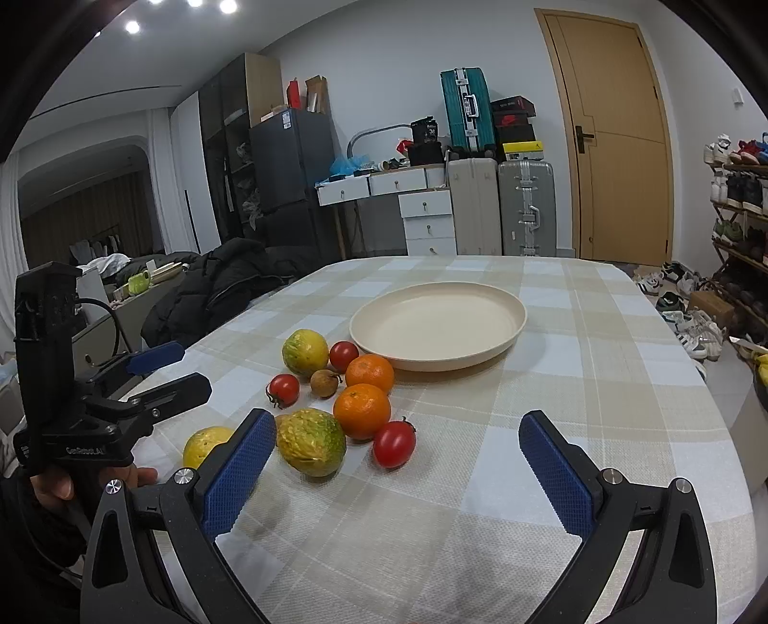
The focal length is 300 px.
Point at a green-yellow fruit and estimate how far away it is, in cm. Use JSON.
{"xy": [311, 442], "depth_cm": 16.0}
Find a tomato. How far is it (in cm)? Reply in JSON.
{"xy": [394, 444], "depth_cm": 17.4}
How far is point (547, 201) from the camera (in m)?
1.504
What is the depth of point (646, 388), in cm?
19.6
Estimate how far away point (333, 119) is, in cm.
208.1
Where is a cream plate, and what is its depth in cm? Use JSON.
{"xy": [437, 327], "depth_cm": 35.0}
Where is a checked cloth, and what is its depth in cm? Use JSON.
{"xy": [602, 400], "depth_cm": 20.0}
